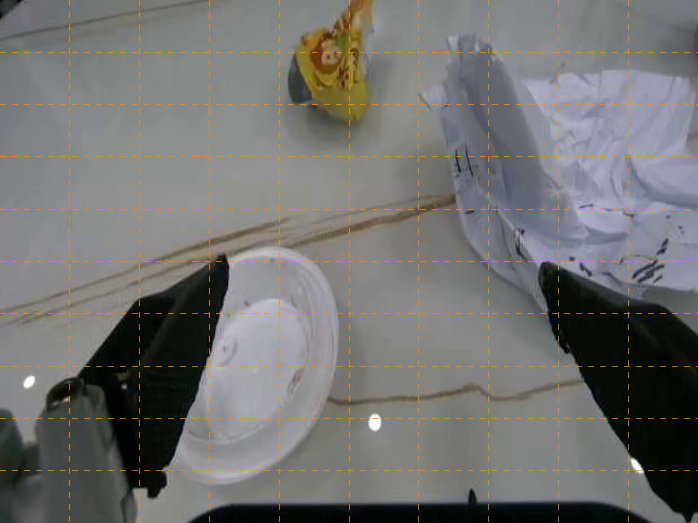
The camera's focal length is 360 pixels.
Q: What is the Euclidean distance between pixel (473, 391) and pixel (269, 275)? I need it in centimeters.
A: I get 11.7 cm.
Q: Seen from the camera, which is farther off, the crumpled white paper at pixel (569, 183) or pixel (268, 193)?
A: Pixel (268, 193) is the more distant one.
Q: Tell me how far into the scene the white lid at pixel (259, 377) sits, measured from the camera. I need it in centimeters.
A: 18.1 cm or so.
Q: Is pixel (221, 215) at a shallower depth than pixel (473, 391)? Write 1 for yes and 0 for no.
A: 0
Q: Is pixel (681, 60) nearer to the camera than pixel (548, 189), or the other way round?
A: Pixel (548, 189), by the look of it.
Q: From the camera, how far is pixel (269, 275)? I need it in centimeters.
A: 20.5 cm or so.
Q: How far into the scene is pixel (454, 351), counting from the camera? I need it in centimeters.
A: Roughly 17.7 cm.
